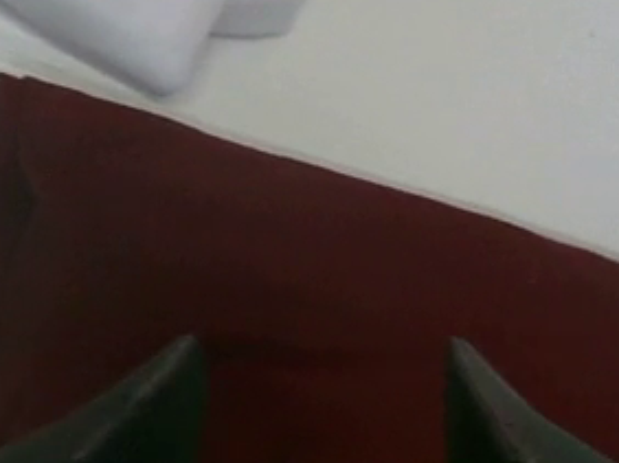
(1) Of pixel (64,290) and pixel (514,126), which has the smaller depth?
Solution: pixel (64,290)
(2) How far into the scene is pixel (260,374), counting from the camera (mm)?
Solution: 297
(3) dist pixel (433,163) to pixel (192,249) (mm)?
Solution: 100
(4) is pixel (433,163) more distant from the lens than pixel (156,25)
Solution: yes
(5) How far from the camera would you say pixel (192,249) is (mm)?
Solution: 287
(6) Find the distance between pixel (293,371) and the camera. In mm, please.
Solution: 301
